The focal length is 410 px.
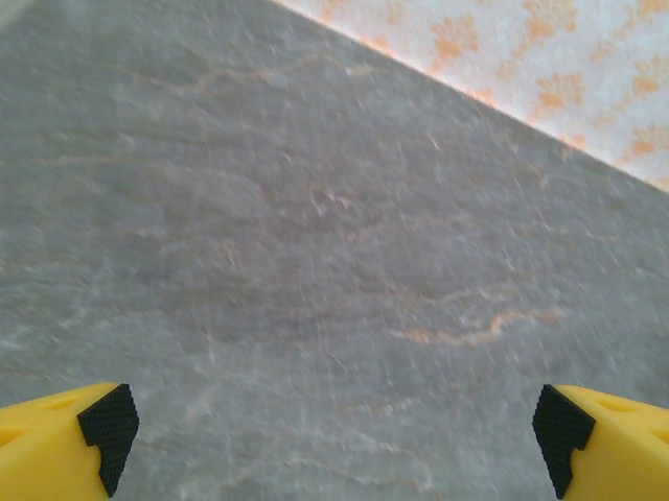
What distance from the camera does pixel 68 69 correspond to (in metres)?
0.318

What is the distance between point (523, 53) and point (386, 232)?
0.278m

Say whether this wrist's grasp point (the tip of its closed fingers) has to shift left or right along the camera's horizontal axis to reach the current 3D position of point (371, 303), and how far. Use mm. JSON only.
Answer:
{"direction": "right", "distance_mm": 31}

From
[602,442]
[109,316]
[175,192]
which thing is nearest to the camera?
[602,442]

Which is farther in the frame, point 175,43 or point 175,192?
point 175,43

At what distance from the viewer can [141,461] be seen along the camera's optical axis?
22.5 cm

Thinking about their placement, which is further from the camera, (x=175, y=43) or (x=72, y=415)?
(x=175, y=43)

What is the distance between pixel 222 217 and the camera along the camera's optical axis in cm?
30.6

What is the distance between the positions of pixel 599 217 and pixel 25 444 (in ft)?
1.752

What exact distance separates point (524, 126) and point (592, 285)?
20.3 cm

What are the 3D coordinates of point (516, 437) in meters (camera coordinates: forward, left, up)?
(0.306, -0.141, -0.140)

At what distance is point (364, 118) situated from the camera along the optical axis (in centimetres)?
40.4

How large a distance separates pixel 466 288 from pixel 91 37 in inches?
14.97

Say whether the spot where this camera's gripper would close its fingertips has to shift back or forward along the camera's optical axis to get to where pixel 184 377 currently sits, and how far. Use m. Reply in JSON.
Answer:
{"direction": "forward", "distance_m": 0.157}

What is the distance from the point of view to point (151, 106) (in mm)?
328

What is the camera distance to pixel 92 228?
27.1cm

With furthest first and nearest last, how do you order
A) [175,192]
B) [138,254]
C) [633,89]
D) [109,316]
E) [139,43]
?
[633,89] → [139,43] → [175,192] → [138,254] → [109,316]

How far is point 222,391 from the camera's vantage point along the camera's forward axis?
25.4cm

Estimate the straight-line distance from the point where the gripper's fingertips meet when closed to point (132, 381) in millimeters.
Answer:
192

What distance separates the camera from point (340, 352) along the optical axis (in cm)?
29.0

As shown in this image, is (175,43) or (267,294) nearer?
(267,294)

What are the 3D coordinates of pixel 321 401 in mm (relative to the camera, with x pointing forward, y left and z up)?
(271, 5, -99)

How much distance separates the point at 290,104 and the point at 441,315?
231mm

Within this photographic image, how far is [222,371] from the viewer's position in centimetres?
25.9

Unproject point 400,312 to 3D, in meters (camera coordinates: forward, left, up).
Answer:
(0.321, -0.056, -0.048)

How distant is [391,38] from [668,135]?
354mm

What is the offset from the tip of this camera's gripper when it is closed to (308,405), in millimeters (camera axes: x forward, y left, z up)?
(174, 15, -66)
